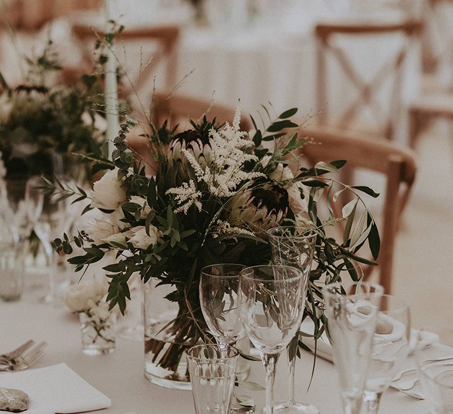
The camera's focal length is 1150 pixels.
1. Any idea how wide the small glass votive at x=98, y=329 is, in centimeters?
Just about 4.9cm.
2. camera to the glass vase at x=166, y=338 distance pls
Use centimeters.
Looks like 151.8cm.
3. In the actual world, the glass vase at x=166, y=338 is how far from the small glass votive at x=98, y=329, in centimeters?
Best guess: 14.7cm.
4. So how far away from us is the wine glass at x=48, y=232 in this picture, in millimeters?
Somewhere near 1904mm.
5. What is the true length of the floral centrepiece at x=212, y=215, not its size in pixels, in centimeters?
I make the floral centrepiece at x=212, y=215 about 40.7cm.
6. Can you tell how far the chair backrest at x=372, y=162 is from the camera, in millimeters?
Around 2160mm.
